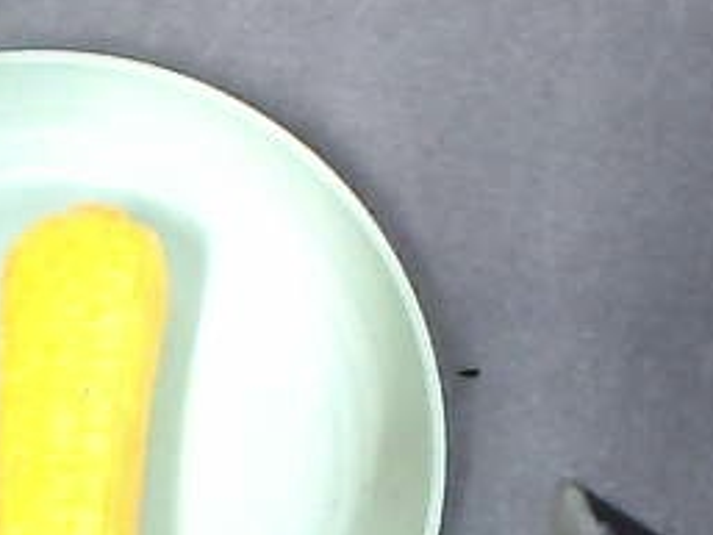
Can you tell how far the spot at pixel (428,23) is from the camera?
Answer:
about 14.1 in
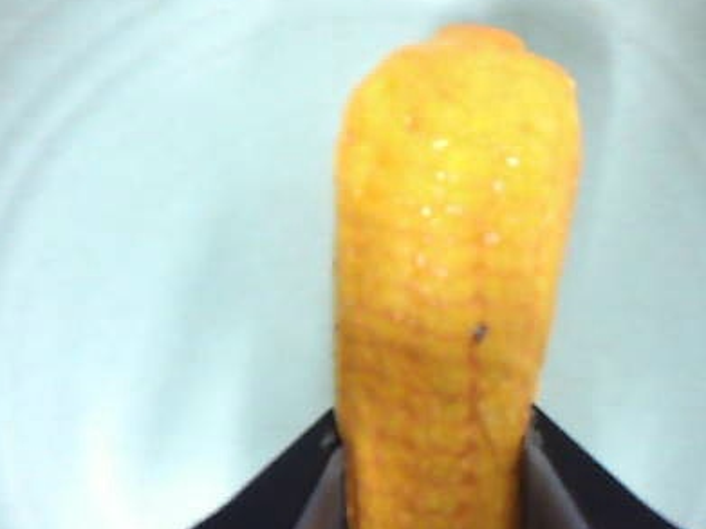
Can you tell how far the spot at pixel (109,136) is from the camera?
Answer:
about 6.3 in
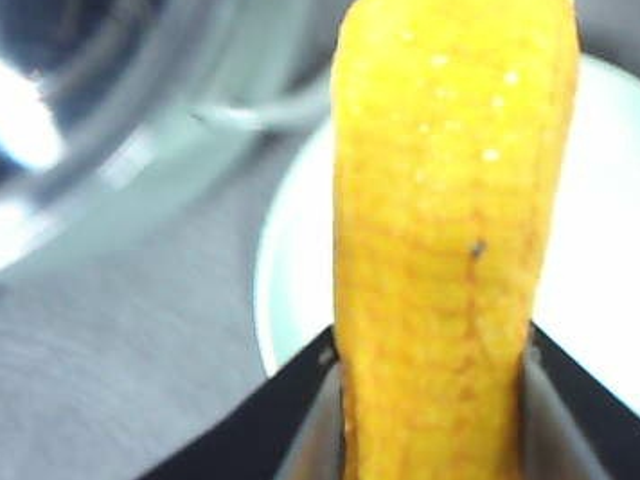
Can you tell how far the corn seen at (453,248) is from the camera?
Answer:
about 4.0 in
